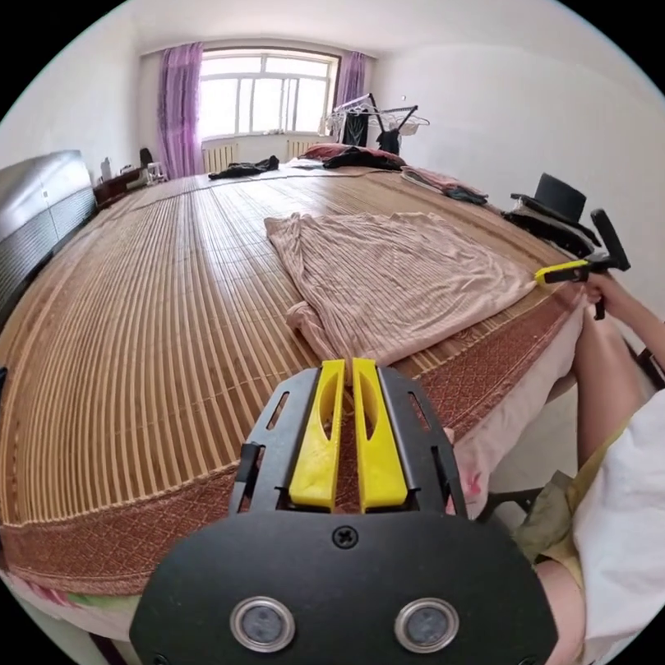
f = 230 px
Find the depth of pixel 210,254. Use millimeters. Roughly 436mm.
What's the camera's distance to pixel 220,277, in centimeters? Roughly 37.2cm.
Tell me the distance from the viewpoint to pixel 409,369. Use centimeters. Roughly 25.2cm.
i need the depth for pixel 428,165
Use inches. Roughly 131.0in.
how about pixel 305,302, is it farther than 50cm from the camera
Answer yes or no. No.
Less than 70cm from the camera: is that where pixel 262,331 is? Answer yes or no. Yes.
